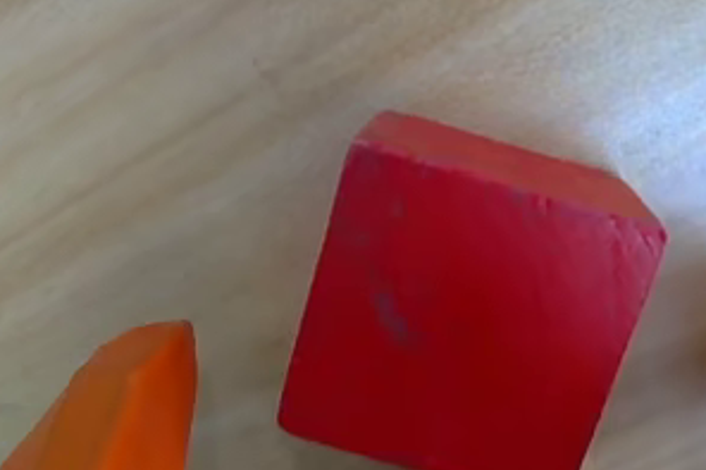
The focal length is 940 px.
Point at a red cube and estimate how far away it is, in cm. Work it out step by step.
Location: (485, 266)
Endpoints: (318, 264), (622, 354)
Size in pixels = sqrt((622 - 318)**2 + (354 - 264)**2) = 317 px
Physical size ~ 3.9 cm
Depth = focal length * physical size / size in pixels = 940 * 3.9 / 317 = 11.6 cm
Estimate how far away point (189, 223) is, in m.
0.158
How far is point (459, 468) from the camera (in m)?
0.122
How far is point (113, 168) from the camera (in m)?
0.157
